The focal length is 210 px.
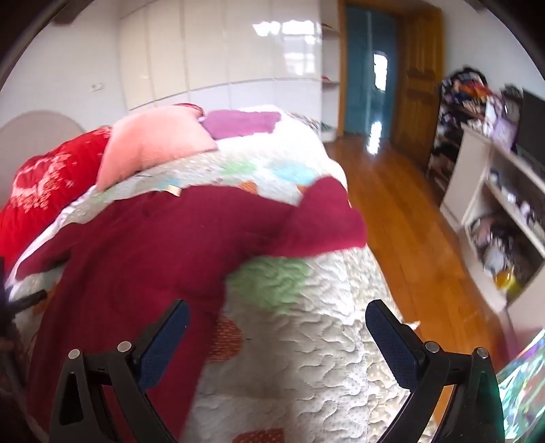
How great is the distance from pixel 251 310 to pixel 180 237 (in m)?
0.12

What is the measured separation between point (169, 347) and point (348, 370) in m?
0.13

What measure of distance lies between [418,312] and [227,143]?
96.4 cm

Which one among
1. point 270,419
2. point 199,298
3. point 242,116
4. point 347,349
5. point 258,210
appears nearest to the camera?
point 270,419

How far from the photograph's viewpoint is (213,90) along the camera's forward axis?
149.7 centimetres

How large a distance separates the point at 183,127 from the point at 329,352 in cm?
59.0

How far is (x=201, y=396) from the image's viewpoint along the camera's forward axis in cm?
11.9

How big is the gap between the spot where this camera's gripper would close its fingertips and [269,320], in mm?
45

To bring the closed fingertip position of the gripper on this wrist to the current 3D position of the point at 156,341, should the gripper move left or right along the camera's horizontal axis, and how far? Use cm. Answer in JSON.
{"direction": "left", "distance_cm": 5.0}

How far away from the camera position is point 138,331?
14.4 cm

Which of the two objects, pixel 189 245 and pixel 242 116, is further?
pixel 242 116

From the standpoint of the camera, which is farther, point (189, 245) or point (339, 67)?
point (339, 67)

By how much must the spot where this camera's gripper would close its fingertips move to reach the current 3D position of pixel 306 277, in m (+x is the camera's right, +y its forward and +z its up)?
(0.030, 0.064, 0.004)

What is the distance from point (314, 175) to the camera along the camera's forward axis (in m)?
0.33

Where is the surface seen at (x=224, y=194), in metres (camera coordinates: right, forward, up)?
(-0.065, 0.273, 0.064)

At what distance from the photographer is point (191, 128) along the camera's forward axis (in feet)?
1.60

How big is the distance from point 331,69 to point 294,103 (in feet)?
2.69

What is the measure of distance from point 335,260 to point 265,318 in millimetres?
97

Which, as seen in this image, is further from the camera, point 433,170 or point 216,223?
point 433,170

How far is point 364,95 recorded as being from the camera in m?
2.13

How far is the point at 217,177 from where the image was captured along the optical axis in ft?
1.09

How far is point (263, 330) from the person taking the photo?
6.25 inches

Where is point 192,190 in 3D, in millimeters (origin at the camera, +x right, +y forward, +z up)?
(-119, 286, 77)

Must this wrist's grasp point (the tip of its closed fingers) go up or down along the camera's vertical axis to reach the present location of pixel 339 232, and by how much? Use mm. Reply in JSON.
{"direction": "up", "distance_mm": 48}

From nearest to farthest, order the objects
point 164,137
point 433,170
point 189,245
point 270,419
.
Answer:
1. point 270,419
2. point 189,245
3. point 164,137
4. point 433,170

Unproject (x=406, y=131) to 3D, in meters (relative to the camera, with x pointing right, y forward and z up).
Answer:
(1.593, 1.891, 1.340)

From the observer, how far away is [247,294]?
0.600 ft
